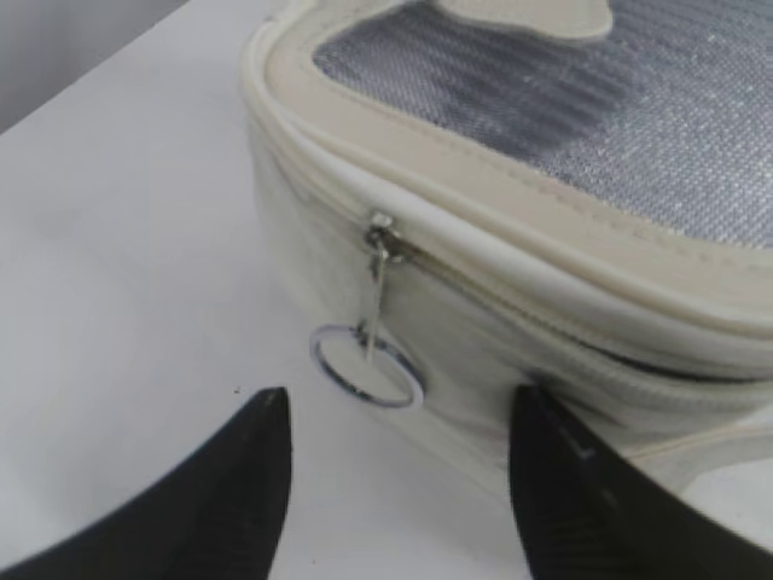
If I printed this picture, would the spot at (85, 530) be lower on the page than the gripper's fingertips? yes
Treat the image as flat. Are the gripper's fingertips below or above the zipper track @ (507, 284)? below
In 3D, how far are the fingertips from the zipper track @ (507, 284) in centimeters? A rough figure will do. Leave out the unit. 4
